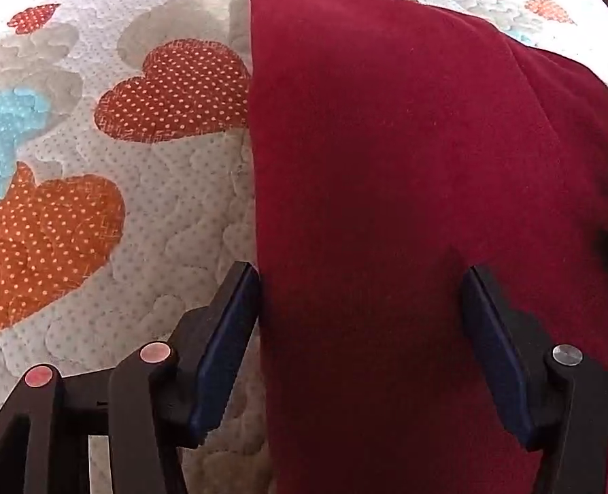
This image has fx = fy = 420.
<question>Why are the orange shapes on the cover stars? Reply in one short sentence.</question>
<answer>They aren't stars; the orange shapes are hearts.</answer>
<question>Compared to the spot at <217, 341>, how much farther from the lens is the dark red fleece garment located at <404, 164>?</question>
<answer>4.2 centimeters</answer>
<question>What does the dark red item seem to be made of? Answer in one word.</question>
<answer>Fabric</answer>
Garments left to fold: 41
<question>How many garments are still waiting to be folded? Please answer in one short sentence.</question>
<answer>There are 41 garments left to fold.</answer>
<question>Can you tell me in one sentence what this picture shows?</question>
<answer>A dark two-jawed gripper is positioned over a folded dark red cloth lying on a pale quilted cover with colourful heart shapes.</answer>
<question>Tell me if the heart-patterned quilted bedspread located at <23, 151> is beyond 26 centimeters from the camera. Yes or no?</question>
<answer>no</answer>
